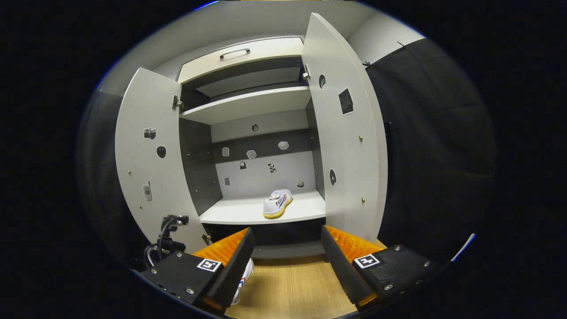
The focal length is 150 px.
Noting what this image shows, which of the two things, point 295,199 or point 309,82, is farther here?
point 295,199

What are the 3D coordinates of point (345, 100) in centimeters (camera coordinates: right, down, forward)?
(9.8, -11.4, 19.3)

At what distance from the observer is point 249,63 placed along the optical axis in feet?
1.358

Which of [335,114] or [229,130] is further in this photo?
[229,130]

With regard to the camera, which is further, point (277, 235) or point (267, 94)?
point (277, 235)

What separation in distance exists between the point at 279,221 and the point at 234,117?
57.6 centimetres

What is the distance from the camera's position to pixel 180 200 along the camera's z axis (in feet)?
1.288

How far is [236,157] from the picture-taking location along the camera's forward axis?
2.298ft

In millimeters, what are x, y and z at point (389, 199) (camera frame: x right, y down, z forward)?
(808, 319, 840)

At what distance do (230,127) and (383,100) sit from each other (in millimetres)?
1067

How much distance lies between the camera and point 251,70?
1.563 feet

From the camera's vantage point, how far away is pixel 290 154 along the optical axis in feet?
2.300

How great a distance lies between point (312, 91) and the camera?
385 mm

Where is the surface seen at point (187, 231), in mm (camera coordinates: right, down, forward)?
(-359, 287, 374)

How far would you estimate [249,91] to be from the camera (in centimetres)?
67.8

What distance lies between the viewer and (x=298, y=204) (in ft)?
1.834

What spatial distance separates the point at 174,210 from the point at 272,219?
354mm

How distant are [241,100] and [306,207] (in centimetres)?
51.5

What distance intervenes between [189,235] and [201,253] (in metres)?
0.464

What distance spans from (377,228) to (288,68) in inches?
27.07

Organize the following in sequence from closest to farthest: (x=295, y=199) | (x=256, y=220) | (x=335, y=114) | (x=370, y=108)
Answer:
1. (x=370, y=108)
2. (x=335, y=114)
3. (x=256, y=220)
4. (x=295, y=199)

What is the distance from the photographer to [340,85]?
193 mm

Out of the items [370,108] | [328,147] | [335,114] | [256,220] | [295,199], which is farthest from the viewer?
[295,199]
